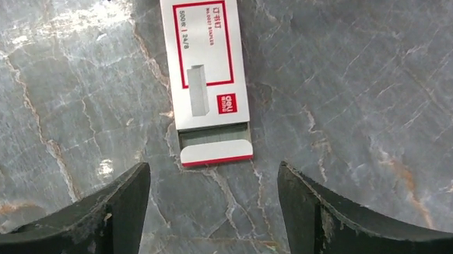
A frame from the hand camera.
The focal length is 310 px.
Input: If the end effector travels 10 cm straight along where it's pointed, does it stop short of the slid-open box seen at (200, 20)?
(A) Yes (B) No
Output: (B)
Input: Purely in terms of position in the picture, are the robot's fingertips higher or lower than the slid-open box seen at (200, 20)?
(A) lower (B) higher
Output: (A)
